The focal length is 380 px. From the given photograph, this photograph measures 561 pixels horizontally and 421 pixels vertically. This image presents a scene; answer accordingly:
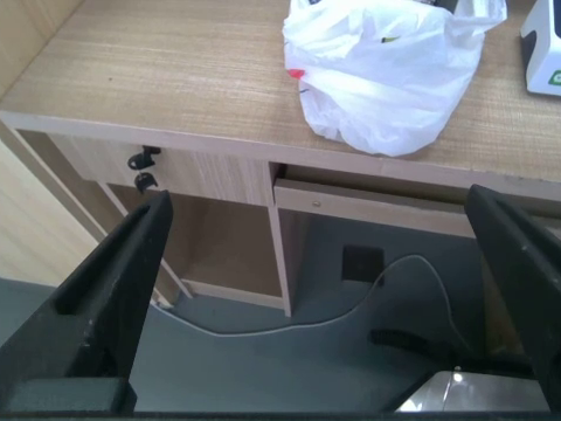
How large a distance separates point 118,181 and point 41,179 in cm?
10.4

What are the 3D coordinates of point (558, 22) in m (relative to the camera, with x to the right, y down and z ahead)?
(0.274, -0.186, 0.388)

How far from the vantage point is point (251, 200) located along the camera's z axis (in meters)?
0.52

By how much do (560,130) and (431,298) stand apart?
699mm

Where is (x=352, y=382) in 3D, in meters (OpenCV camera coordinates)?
(0.167, 0.409, 0.911)

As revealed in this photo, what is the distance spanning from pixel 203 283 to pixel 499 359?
720mm

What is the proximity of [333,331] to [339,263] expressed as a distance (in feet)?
0.61

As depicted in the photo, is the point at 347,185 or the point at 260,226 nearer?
the point at 347,185

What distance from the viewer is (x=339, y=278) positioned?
41.37 inches

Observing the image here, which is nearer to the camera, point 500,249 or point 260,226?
point 500,249

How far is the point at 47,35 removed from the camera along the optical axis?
50.2 cm

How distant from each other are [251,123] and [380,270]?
749 mm

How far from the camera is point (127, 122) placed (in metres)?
0.42

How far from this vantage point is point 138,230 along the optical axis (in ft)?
0.35

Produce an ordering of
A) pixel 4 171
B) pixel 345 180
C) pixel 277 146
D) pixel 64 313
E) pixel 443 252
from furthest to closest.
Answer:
pixel 443 252, pixel 4 171, pixel 345 180, pixel 277 146, pixel 64 313

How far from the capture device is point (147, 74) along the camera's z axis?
460 millimetres

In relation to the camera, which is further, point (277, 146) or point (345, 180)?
point (345, 180)

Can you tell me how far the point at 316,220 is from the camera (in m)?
1.16

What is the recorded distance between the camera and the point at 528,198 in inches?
15.69

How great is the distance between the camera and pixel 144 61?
0.47m

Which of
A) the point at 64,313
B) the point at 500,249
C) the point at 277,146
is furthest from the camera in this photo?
the point at 277,146

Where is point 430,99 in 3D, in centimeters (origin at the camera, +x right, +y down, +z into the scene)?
(12.8, -9.5, 33.6)

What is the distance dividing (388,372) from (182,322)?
1.735ft
